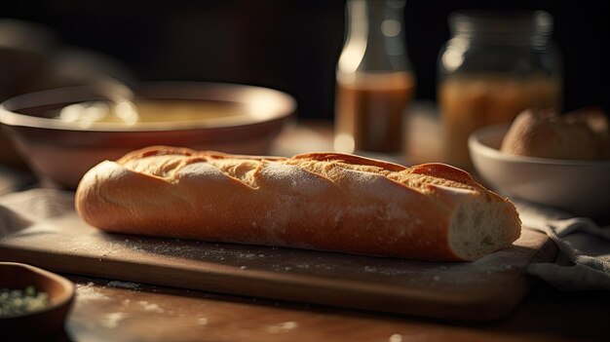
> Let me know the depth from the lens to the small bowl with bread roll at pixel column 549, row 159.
100.0 cm.
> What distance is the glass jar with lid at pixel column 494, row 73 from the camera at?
123.1 cm.
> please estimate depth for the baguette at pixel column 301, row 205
88.2 cm.
